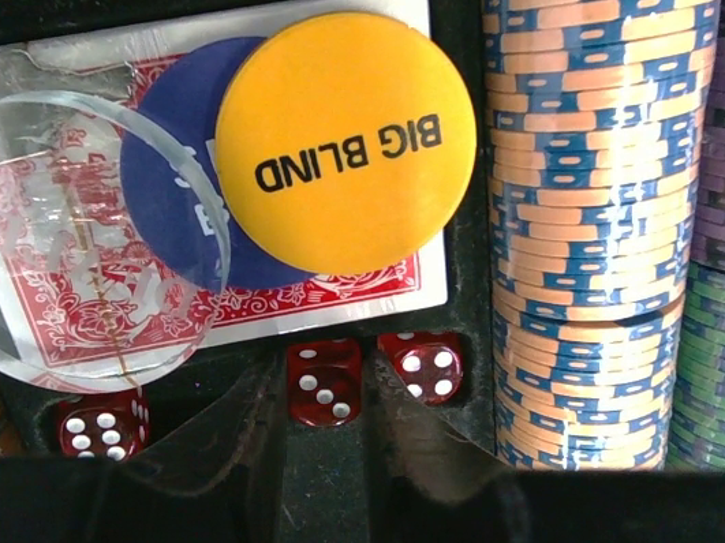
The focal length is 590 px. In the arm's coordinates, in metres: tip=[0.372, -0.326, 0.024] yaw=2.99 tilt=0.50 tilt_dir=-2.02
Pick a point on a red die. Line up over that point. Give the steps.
Red die: at (322, 363)
Spot straight below the gripper: (323, 358)
Gap right in the image ~ -0.002 m
Gap up in the image ~ 0.007 m
Image right, in the arm's axes = (cos(yaw), sin(yaw)) = (cos(2.99), sin(2.99)) = (-0.989, 0.151)
Image up, in the arm's axes = (-sin(yaw), cos(yaw)) = (-0.151, -0.989)
Move = gap right * image right + gap up * image up = -0.002 * (-0.989, 0.151) + 0.007 * (-0.151, -0.989) = (0.001, -0.007) m
Goal = tip + move = (0.372, -0.326) + (0.001, -0.007) = (0.373, -0.333) m
Length of the move = sqrt(0.001**2 + (-0.007)**2) = 0.007 m
Already lined up (within 0.02 m)? 0.007 < 0.02, so yes
